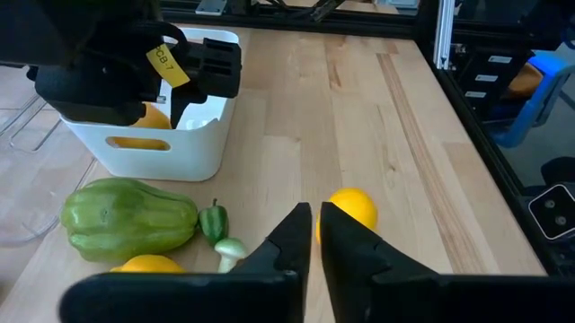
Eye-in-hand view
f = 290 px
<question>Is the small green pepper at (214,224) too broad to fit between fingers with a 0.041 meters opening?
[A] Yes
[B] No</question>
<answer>B</answer>
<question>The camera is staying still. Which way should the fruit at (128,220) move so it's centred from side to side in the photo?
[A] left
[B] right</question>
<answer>B</answer>
